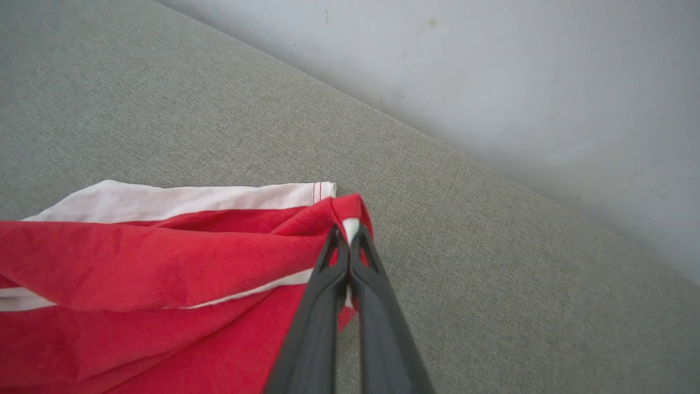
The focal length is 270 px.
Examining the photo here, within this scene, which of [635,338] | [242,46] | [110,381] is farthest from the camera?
[242,46]

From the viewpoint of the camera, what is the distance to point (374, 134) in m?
0.28

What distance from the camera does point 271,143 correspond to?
255mm

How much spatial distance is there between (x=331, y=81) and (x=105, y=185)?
0.30 metres

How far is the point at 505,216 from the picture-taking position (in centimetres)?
25.1

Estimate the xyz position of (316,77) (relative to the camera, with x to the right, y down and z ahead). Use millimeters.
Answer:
(-46, -180, 410)

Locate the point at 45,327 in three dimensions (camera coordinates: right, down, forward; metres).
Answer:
(-0.181, 0.079, 0.152)

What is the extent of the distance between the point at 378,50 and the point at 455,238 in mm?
229

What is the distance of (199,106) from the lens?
0.864ft

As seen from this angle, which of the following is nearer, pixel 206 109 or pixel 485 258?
pixel 485 258

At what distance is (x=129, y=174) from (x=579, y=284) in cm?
40.0

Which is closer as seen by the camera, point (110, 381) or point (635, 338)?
point (110, 381)

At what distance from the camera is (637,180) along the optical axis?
0.27m

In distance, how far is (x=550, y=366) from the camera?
201 mm

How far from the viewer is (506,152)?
337 mm

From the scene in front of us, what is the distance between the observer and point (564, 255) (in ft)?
0.80

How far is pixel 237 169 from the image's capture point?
237 millimetres

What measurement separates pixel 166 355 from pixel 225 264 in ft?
0.21

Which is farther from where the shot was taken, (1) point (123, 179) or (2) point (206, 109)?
(2) point (206, 109)

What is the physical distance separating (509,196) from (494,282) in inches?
3.54

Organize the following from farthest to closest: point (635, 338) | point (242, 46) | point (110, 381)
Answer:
point (242, 46) → point (635, 338) → point (110, 381)

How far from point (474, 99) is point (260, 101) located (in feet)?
0.76

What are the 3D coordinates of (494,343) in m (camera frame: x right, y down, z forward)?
(0.112, 0.112, 0.202)
